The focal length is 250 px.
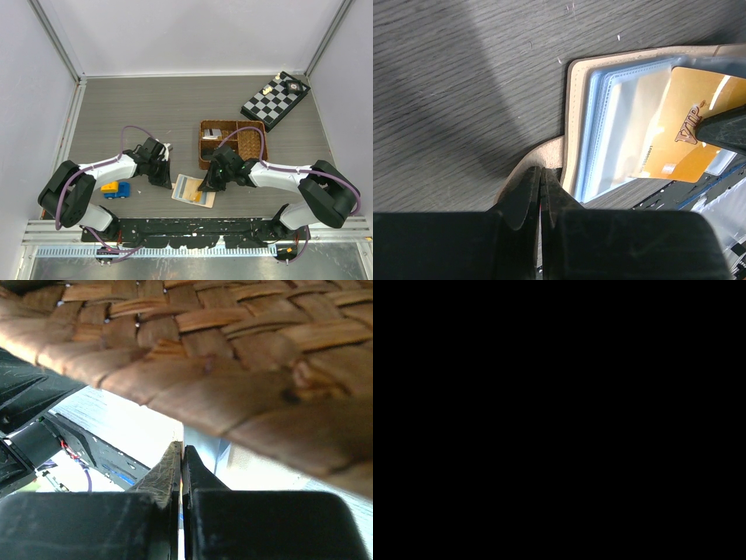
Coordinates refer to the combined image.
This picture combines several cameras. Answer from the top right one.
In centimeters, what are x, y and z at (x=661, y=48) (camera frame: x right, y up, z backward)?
(5.7, 5.2, -14.5)

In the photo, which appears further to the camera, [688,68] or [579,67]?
[688,68]

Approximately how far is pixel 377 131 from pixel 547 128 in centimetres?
7.8

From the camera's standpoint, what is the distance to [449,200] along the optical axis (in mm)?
130

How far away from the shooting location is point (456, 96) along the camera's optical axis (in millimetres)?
102

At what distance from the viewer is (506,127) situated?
12.3cm

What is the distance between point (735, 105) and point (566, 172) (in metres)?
0.113

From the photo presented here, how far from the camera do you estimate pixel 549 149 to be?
5.62 inches

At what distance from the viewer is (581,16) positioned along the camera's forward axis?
0.112 metres

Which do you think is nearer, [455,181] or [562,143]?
[455,181]

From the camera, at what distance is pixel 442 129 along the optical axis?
10.7cm

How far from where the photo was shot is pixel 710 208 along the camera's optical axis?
0.379m

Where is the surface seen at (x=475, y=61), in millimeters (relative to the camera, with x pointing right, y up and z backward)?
(-34, 32, -98)

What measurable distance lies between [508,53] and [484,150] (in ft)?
0.160

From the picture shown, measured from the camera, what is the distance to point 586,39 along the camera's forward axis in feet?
0.392

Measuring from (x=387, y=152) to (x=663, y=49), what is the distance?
0.487ft

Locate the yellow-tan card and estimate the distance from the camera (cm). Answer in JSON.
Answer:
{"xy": [675, 140], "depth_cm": 17.9}

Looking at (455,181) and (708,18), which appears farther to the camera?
(708,18)
